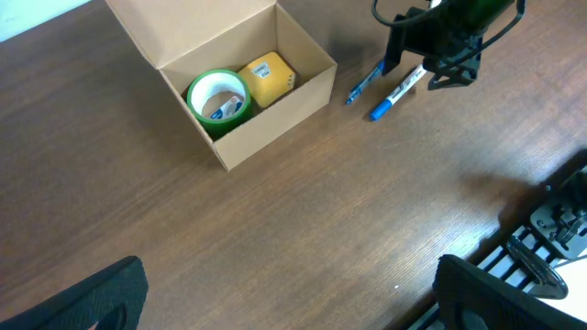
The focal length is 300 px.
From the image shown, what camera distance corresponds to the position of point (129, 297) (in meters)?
0.09

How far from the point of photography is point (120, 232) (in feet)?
1.35

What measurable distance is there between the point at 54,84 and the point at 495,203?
71.8 cm

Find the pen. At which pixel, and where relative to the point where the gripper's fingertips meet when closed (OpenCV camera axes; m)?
(364, 84), offset (0.115, -0.164, 0.385)

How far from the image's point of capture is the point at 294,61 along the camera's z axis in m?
0.47

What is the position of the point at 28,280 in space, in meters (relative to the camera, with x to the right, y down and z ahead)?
(-0.350, 0.153, 0.390)

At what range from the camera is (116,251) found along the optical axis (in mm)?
402

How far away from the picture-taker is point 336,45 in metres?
0.52

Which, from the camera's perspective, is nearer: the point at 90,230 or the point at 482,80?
the point at 90,230

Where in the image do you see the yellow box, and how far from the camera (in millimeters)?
[267, 77], 473 millimeters

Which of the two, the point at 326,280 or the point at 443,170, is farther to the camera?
the point at 443,170

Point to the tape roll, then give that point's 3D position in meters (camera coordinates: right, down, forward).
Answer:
(218, 98), at (-0.120, -0.107, 0.476)

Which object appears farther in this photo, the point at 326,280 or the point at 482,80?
the point at 482,80

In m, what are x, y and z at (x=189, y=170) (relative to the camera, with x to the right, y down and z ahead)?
(-0.154, 0.007, 0.440)

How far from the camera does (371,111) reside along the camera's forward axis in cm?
47.4

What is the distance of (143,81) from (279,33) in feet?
0.78

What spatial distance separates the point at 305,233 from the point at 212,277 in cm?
13.7

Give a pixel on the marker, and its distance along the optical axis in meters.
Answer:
(396, 92), 0.468 meters

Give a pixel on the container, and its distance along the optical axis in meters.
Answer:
(276, 114), 0.384 meters

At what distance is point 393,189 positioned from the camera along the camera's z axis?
432 millimetres

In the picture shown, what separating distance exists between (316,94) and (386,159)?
14.3cm

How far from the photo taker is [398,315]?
1.243 ft
